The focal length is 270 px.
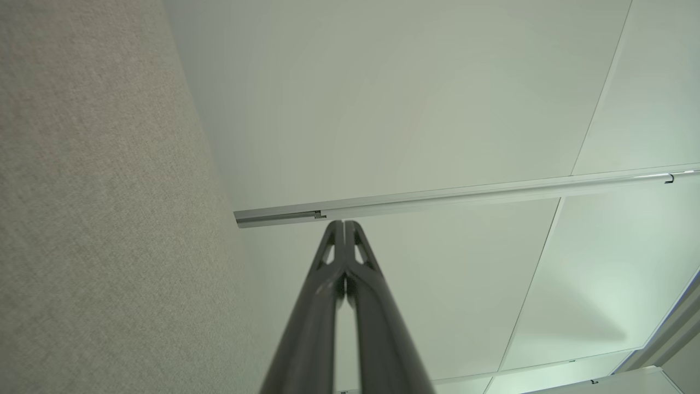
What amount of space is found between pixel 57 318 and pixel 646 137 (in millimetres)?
762

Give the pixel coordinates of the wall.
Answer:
(590, 306)

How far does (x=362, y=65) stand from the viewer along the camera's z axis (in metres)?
0.384

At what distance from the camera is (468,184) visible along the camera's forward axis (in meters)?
0.482

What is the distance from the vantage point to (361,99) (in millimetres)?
403

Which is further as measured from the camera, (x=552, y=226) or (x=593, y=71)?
(x=552, y=226)

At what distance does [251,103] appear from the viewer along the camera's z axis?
44.0 centimetres

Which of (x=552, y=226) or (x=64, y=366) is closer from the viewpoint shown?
(x=64, y=366)

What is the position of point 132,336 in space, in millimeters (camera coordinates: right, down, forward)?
(-148, 100, 178)

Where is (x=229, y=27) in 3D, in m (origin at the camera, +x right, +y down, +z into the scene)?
(-0.185, -0.257, 0.414)

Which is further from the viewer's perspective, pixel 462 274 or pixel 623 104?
pixel 462 274

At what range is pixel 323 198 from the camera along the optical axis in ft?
1.633

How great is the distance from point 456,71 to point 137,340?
1.516ft

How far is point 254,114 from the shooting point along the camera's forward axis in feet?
1.466

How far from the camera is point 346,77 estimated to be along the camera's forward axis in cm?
39.1

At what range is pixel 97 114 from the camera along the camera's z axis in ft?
0.545

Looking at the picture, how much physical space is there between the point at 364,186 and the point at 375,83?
17.1 cm

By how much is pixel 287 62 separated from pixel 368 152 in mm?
186
